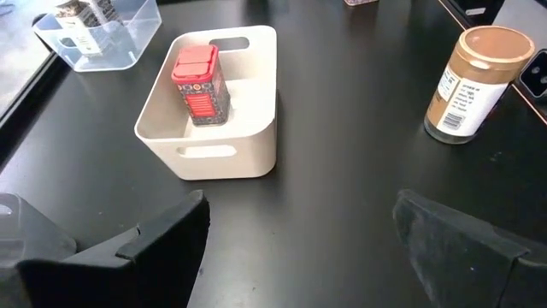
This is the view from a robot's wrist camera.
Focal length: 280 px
> If I drew a straight line from the white tray at <255, 146> to pixel <66, 137>, how long would it be?
0.328 metres
> Between pixel <126, 122> and pixel <323, 79>, how far is it?
0.311 metres
> Tell me the distance between the camera and the white tray at <255, 146>.
0.272 metres
> the depth at pixel <47, 37>?
0.457 metres
> How far from the camera would you say pixel <243, 256> is?
0.276 metres
> quick check: pixel <479, 171> or pixel <323, 79> closer to cam?
pixel <479, 171>
> distance camera pixel <126, 122>
0.419 metres
